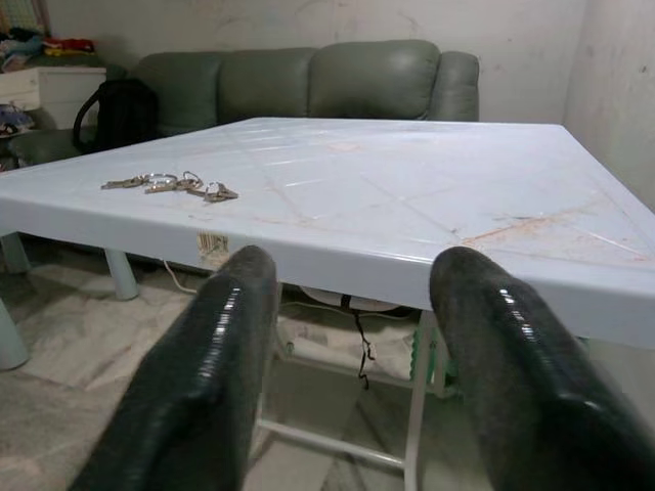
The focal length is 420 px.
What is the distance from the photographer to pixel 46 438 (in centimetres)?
106.8

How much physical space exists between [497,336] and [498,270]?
0.93 inches

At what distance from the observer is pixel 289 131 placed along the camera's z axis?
87.8cm

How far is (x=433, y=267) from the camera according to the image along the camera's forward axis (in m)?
0.11

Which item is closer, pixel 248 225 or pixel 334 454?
pixel 248 225

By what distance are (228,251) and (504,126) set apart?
29.14 inches

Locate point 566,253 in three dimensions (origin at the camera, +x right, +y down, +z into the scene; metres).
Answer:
(0.186, 0.007, 0.314)

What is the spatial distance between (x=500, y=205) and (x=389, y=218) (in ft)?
0.40

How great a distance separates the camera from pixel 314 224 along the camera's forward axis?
14.71 inches

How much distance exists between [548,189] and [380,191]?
18.8cm

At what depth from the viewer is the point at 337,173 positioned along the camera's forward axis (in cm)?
53.7

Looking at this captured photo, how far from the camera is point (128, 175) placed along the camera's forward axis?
0.55 metres

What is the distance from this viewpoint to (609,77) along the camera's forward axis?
3.504 feet

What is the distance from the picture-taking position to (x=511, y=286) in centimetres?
7.5

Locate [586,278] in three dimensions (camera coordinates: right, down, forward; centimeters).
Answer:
(17.8, 2.3, 27.7)

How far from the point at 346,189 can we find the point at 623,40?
0.98 metres

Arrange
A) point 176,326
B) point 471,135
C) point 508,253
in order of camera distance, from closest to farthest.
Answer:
1. point 176,326
2. point 508,253
3. point 471,135

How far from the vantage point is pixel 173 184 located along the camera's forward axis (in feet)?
1.63

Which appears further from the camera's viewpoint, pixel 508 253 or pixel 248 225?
pixel 248 225

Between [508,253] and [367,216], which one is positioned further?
[367,216]

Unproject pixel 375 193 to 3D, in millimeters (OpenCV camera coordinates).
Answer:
(57, -54, 454)

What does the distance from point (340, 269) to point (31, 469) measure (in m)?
1.08

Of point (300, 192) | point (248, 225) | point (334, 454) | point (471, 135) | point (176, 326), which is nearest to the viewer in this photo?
point (176, 326)
